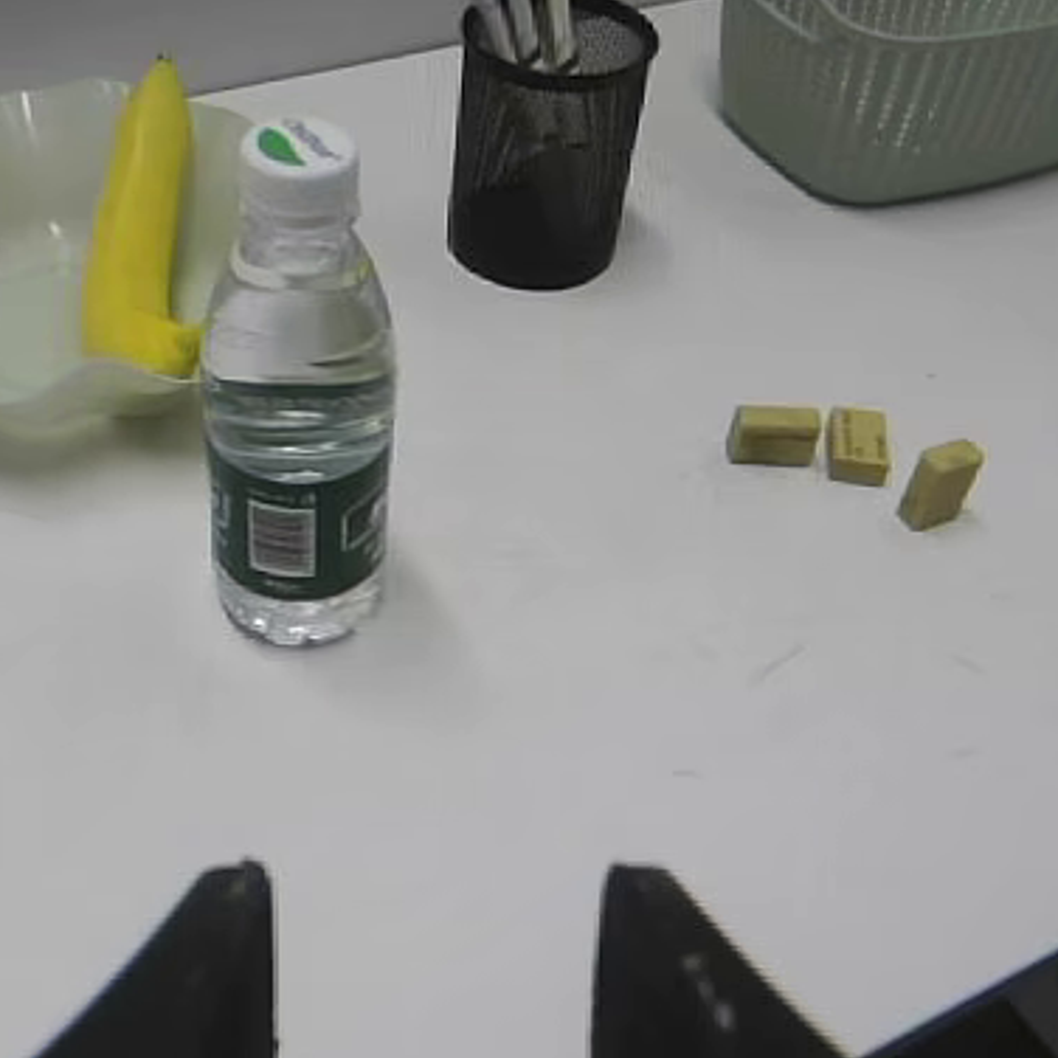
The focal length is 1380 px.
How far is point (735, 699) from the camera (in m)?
0.463
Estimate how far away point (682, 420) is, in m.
0.561
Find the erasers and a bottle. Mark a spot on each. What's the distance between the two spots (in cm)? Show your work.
Erasers: at (856, 457), depth ≈ 53.2 cm
Bottle: at (302, 423), depth ≈ 39.7 cm
Offset across the image ≈ 20.3 cm
Depth offset = 53.2 - 39.7 = 13.5 cm
Straight-line distance = sqrt(offset across the image^2 + depth offset^2) = sqrt(20.3^2 + 13.5^2) = 24.4 cm
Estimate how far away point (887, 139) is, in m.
0.642
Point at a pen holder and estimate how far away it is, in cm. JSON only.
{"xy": [550, 144], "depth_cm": 57.0}
